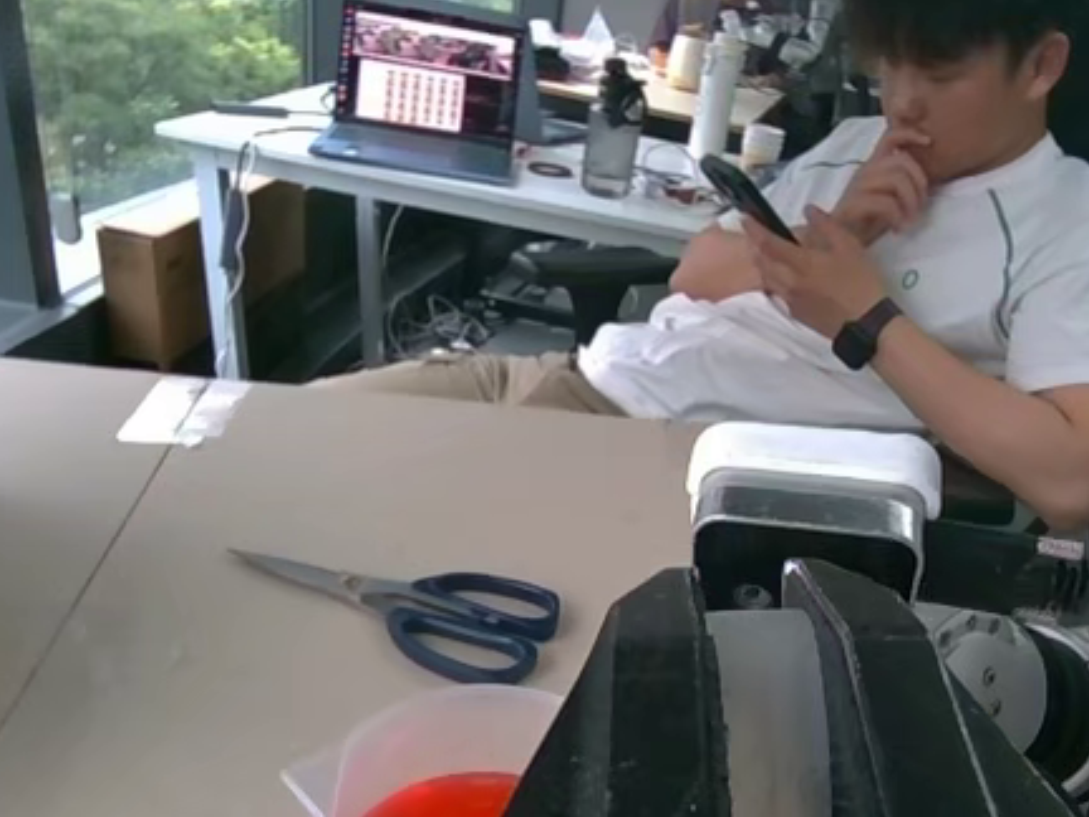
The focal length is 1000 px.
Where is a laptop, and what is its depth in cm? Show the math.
Location: (429, 79)
Edge pixels: (339, 78), (516, 104)
Span in pixels = sqrt((516 - 339)^2 + (104 - 78)^2) = 179 px
Real span: about 28.8 cm
Depth = focal length * real span / span in pixels = 1000 * 28.8 / 179 = 160.9 cm
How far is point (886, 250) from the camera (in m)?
1.021
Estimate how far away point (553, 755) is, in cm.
7.0
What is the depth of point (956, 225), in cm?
98.8
